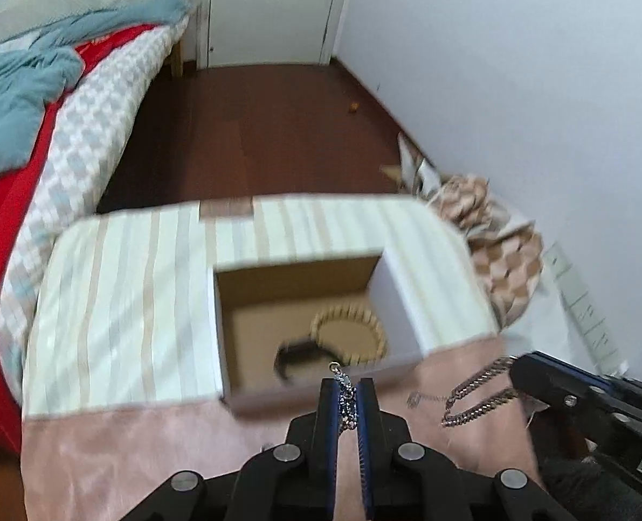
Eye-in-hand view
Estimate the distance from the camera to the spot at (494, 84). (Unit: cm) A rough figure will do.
87
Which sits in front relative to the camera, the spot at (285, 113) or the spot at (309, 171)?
spot at (309, 171)
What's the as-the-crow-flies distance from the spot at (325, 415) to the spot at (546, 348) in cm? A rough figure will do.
80
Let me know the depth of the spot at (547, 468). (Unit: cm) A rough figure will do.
32
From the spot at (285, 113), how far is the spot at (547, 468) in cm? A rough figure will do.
168
